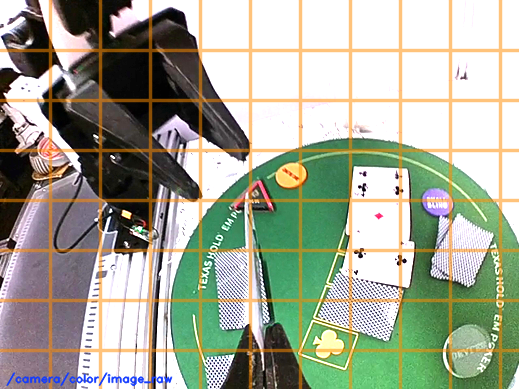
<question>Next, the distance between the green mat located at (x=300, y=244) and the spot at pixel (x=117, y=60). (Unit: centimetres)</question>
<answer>I'd say 30.1 cm.</answer>
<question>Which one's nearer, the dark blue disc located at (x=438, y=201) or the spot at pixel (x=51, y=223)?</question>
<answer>That would be the dark blue disc located at (x=438, y=201).</answer>
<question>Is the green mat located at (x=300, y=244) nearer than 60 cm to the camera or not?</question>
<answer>Yep</answer>
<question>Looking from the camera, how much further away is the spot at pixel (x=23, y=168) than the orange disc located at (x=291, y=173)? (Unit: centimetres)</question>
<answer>Depth difference is 53.3 cm.</answer>
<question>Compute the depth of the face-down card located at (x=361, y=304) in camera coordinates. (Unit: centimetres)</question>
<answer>Somewhere near 28.3 cm.</answer>
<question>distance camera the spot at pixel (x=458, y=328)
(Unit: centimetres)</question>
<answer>22.7 cm or so.</answer>
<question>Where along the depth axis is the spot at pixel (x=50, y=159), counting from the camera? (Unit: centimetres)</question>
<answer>Roughly 60.7 cm from the viewpoint.</answer>
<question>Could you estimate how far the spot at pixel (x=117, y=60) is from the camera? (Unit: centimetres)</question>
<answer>It's about 11.5 cm away.</answer>
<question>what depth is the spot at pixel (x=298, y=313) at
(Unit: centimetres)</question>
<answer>About 29.7 cm from the camera.</answer>
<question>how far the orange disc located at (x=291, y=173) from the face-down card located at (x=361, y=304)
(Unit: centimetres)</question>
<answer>Looks like 22.5 cm.</answer>
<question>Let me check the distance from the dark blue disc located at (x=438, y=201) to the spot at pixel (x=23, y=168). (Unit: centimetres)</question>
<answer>Approximately 151.1 cm.</answer>
